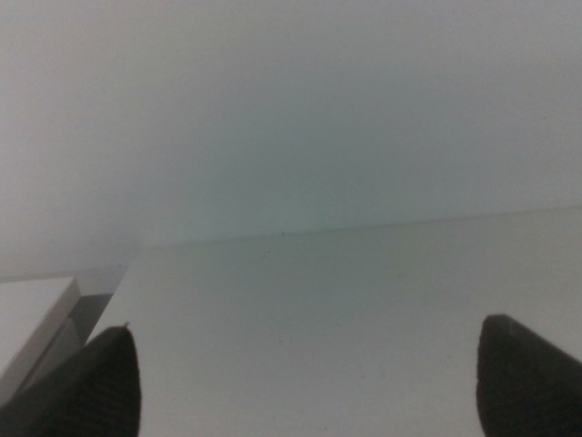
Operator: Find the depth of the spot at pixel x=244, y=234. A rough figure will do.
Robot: Around 68 centimeters.
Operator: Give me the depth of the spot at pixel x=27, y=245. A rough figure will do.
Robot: Approximately 68 centimeters.
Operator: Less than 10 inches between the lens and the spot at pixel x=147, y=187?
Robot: No.
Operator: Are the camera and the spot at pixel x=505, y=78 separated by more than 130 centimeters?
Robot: No.
